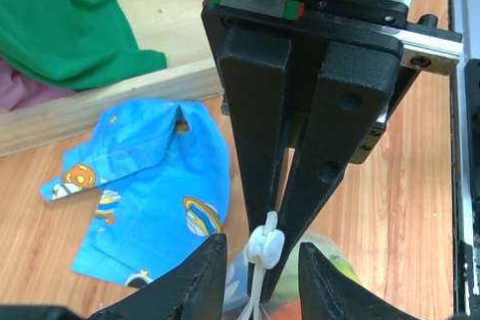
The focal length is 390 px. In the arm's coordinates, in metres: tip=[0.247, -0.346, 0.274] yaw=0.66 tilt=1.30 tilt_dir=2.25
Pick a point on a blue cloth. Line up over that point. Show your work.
Blue cloth: pixel (155, 155)
Where the gripper would land: (261, 251)
Error right in the image ≈ -0.128 m
Error up in the image ≈ 0.163 m
Image right, in the arm's axes = (cos(yaw), sin(yaw)) = (cos(0.66), sin(0.66)) = (0.790, 0.613)
Image up, in the arm's axes = (-sin(yaw), cos(yaw)) = (-0.613, 0.790)
Move = error right × image right + error up × image up = -0.128 × (0.790, 0.613) + 0.163 × (-0.613, 0.790) = (-0.201, 0.050) m
New position = tip + move = (0.247, -0.346) + (-0.201, 0.050) = (0.046, -0.296) m
Distance to move = √((-0.201)² + 0.050²) = 0.207 m
Already lined up (within 0.02 m)? 0.207 ≥ 0.02, so no
